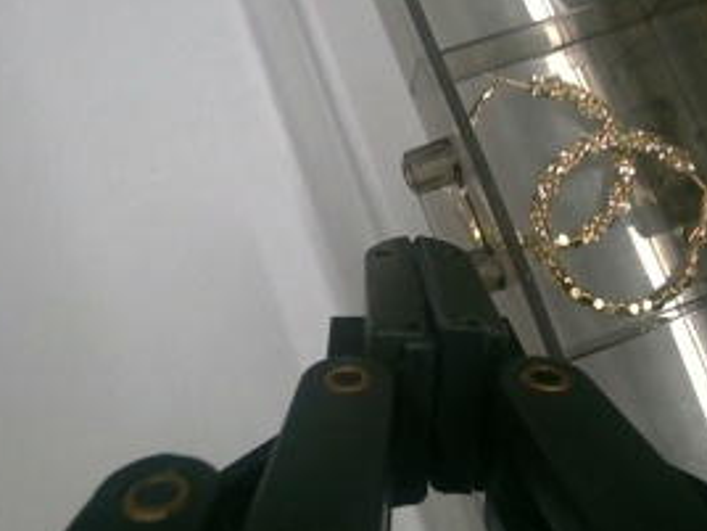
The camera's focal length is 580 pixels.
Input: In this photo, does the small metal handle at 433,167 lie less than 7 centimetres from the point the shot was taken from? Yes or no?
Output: no
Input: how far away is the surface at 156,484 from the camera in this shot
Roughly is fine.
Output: 5 centimetres.
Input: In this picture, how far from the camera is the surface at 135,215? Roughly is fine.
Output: 16 centimetres, roughly.
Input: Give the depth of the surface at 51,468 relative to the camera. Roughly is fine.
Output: The depth is 15 centimetres.
